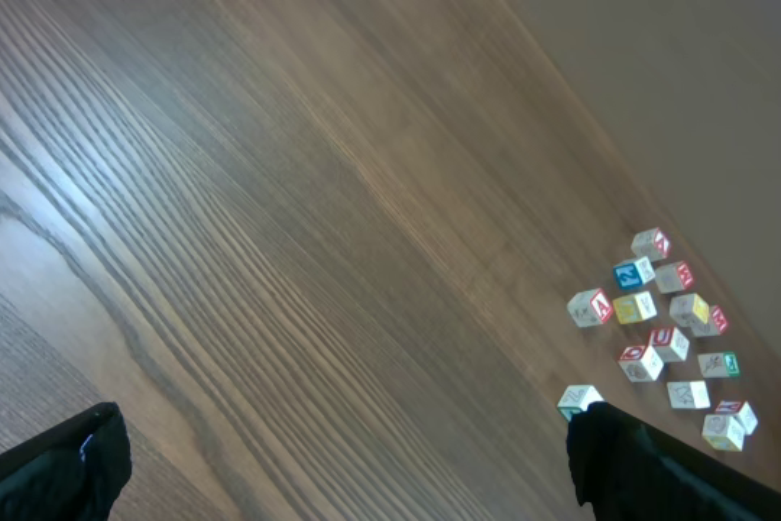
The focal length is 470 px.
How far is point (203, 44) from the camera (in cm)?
39.9
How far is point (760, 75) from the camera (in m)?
0.510
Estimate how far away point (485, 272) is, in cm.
47.7
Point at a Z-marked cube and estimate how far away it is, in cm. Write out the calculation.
Position in the image: (589, 306)
Endpoints: (573, 317), (606, 300)
Size in the image = √((606 - 573)² + (317 - 300)²) = 37 px
Real size ≈ 3.9 cm
Depth = focal length · real size / size in the image = 470 · 3.9 / 37 = 49.5 cm
